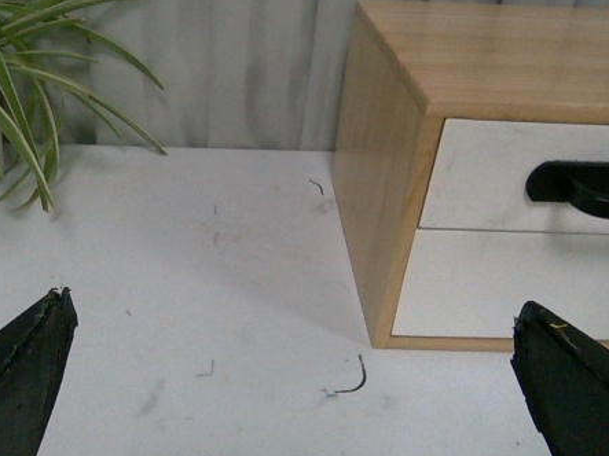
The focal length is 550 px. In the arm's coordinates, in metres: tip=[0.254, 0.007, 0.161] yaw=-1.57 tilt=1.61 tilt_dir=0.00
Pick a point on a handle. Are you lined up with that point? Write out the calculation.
Handle: at (608, 190)
Where the gripper would land if lowered vertically: below the picture
Gap right in the picture ≈ 0.220 m
Gap up in the picture ≈ 0.207 m
Picture right, in the arm's axes = (cos(yaw), sin(yaw)) = (cos(-1.57), sin(-1.57)) = (0.001, -1.000)
Picture up, in the arm's axes = (-sin(yaw), cos(yaw)) = (1.000, 0.001)
Move = gap right × picture right + gap up × picture up = 0.220 × (0.001, -1.000) + 0.207 × (1.000, 0.001) = (0.207, -0.220) m
New position = tip + move = (0.254, 0.007) + (0.207, -0.220) = (0.461, -0.213) m
Length of the move = √(0.207² + (-0.220)²) = 0.302 m
Lined up (within 0.02 m)? 0.302 ≥ 0.02, so no
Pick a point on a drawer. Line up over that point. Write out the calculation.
Drawer: at (485, 160)
Where the gripper would land if lowered vertically: below the picture
Gap right in the picture ≈ 0.148 m
Gap up in the picture ≈ 0.223 m
Picture right, in the arm's axes = (cos(yaw), sin(yaw)) = (cos(-1.57), sin(-1.57)) = (0.001, -1.000)
Picture up, in the arm's axes = (-sin(yaw), cos(yaw)) = (1.000, 0.001)
Move = gap right × picture right + gap up × picture up = 0.148 × (0.001, -1.000) + 0.223 × (1.000, 0.001) = (0.223, -0.148) m
New position = tip + move = (0.254, 0.007) + (0.223, -0.148) = (0.477, -0.141) m
Length of the move = √(0.223² + (-0.148)²) = 0.268 m
Lined up already (within 0.02 m)? 0.268 ≥ 0.02, so no
